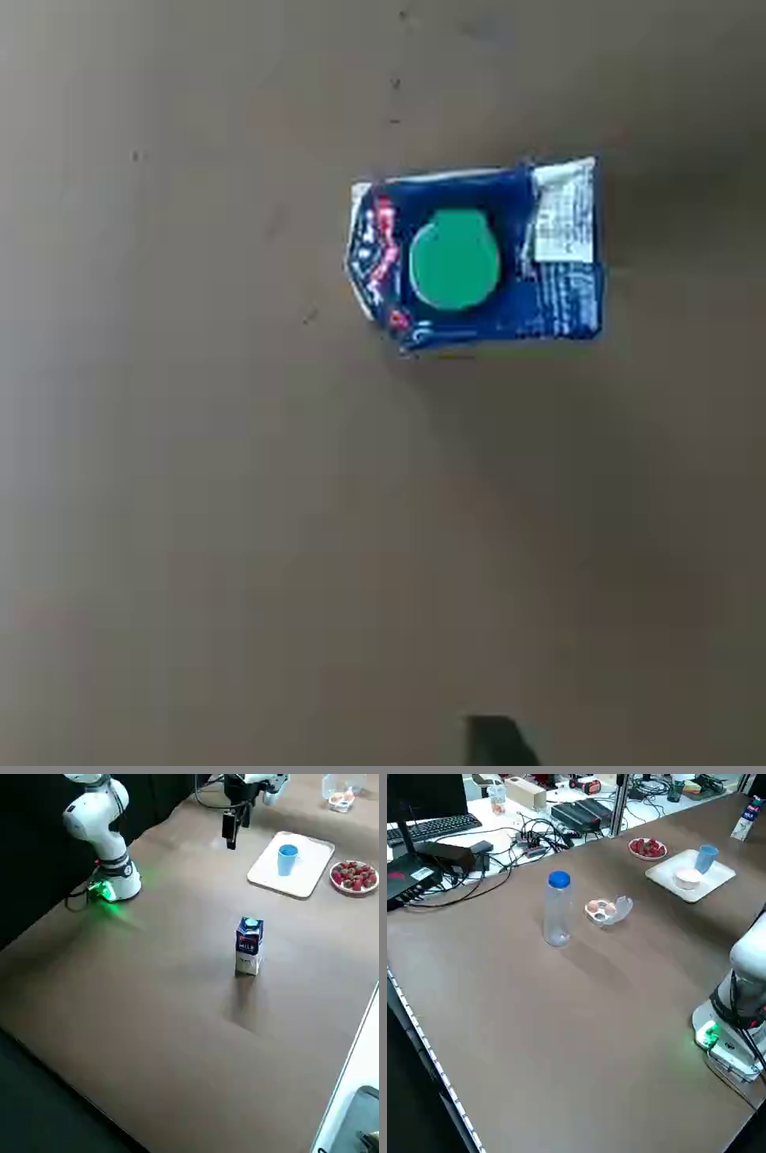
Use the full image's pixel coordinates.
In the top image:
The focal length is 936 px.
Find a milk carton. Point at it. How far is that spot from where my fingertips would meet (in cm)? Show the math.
Where the fingertips would meet: at (197, 728), depth ≈ 15.6 cm
Milk carton: at (468, 258), depth ≈ 33.6 cm
Ahead = object depth - fingertip depth = 33.6 - 15.6 = 18.0 cm
Right of the fingertips ≈ 8.7 cm
Down from the fingertips ≈ -10.6 cm
Straight-line distance = sqrt(ahead^2 + right^2 + down^2) = sqrt(18.0^2 + 8.7^2 + (-10.6)^2) = 22.6 cm
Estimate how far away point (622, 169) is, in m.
0.51
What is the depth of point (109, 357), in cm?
53.8
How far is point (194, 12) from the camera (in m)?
0.51
